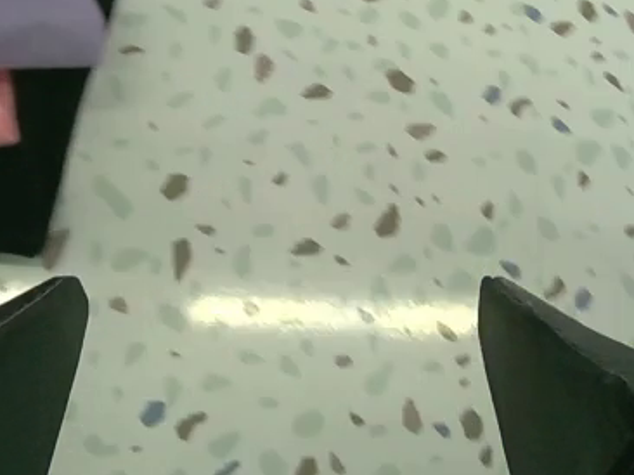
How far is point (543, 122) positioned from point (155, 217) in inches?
11.23

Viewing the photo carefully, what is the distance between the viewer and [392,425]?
426mm

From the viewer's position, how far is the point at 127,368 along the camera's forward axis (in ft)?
1.301

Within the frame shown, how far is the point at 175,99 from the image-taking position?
431mm

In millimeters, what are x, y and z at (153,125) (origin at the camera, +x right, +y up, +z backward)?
(-104, 71, -425)

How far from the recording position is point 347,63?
0.463m

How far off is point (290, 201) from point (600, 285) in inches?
8.93

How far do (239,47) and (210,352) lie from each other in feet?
0.656

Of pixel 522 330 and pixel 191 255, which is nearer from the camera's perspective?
pixel 522 330

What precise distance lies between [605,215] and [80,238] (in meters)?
0.360

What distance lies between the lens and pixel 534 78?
1.625ft

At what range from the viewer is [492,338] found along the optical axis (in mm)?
139

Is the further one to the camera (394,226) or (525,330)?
(394,226)

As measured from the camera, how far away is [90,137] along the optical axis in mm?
415

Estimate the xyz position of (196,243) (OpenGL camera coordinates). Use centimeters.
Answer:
(-7.4, -0.3, -41.8)

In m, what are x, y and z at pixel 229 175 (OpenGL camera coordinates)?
(-0.056, 0.040, -0.430)

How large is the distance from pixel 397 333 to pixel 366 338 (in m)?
0.021

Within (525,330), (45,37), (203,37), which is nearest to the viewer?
(525,330)

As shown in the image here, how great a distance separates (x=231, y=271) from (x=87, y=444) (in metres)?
0.126

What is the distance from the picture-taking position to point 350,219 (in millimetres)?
443

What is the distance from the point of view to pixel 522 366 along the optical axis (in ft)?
0.394

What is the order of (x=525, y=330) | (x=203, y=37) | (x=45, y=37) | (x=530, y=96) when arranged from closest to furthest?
1. (x=525, y=330)
2. (x=45, y=37)
3. (x=203, y=37)
4. (x=530, y=96)
